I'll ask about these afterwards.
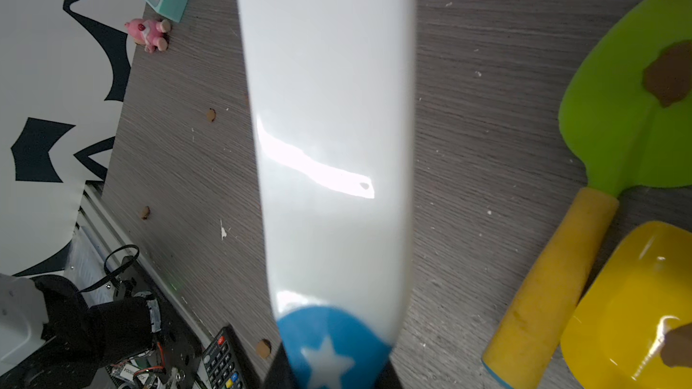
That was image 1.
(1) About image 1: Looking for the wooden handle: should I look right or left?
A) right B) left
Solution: A) right
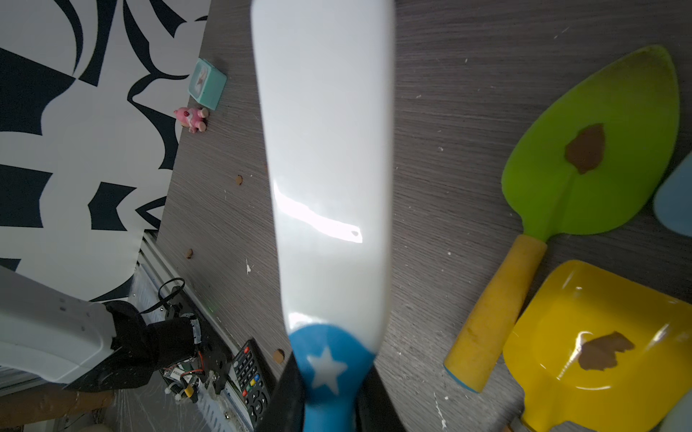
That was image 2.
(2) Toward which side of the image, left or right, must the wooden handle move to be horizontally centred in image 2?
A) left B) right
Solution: A) left
